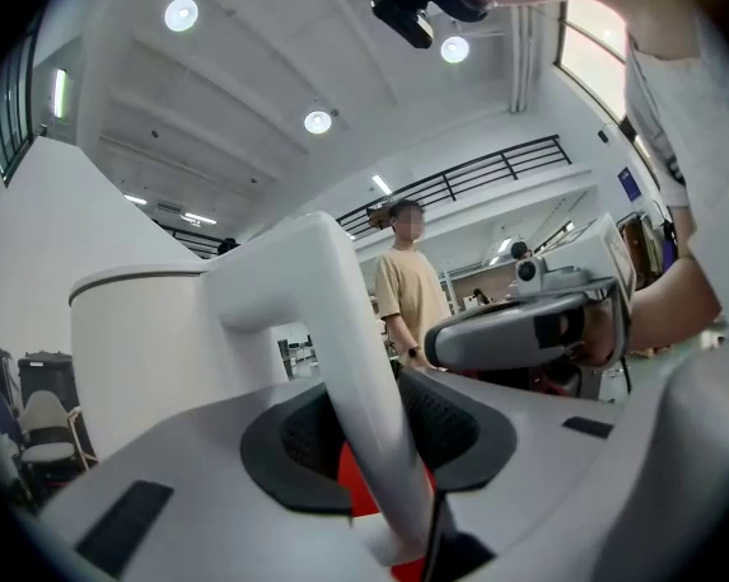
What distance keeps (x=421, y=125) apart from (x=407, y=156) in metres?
0.79

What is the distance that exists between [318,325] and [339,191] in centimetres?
553.1

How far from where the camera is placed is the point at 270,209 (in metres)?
5.24

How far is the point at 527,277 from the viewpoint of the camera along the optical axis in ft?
0.54

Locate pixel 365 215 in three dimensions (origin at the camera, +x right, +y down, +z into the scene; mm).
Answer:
(18, -1784, 4302)

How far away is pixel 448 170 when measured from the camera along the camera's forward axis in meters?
3.08

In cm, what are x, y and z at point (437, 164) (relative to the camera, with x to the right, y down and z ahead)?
(156.7, -277.6, 352.6)

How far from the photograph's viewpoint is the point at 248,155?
364.3 cm

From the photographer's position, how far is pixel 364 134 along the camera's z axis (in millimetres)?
3605

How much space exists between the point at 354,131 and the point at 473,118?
2709 mm

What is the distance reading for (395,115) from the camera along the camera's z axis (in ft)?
10.57

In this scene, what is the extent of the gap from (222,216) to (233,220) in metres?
0.39

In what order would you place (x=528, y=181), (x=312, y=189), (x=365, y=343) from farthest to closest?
(x=312, y=189) > (x=528, y=181) > (x=365, y=343)

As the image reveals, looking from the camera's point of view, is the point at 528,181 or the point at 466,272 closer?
the point at 528,181

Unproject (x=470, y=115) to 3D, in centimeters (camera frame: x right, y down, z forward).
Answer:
(224.9, -382.6, 284.5)

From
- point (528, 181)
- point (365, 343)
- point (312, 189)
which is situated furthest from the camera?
point (312, 189)

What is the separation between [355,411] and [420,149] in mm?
4859

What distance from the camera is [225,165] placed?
144.00 inches

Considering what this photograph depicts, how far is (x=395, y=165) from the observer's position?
13.011 feet

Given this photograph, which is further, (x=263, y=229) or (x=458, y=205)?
(x=263, y=229)

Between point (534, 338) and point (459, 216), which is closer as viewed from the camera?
point (534, 338)

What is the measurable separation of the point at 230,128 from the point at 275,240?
518.2 cm

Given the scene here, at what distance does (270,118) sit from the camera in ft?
9.63
